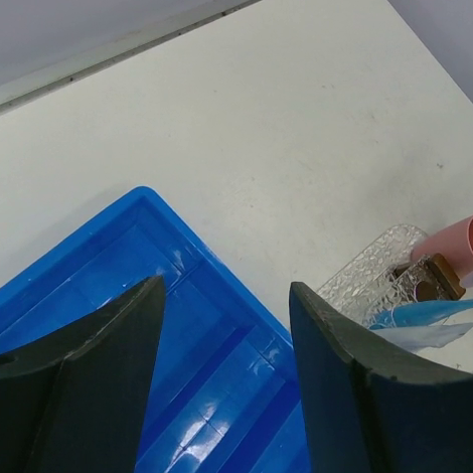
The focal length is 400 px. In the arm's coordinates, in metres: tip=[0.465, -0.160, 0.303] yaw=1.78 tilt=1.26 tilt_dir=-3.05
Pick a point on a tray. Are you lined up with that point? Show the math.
Tray: at (223, 417)
Spot straight below the gripper: (140, 349)
Gap right in the picture ≈ 0.092 m
Gap up in the picture ≈ -0.064 m
Picture right, in the arm's axes = (cos(yaw), sin(yaw)) = (cos(1.78), sin(1.78)) = (-0.208, 0.978)
Picture up, in the arm's axes = (-sin(yaw), cos(yaw)) = (-0.978, -0.208)
Move = gap right × picture right + gap up × picture up = 0.092 × (-0.208, 0.978) + (-0.064) × (-0.978, -0.208) = (0.043, 0.103) m
Target = tip + move = (0.465, -0.160) + (0.043, 0.103) = (0.508, -0.057) m
Distance to move = √(0.043² + 0.103²) = 0.112 m
Lined up (within 0.02 m)? 0.112 ≥ 0.02, so no
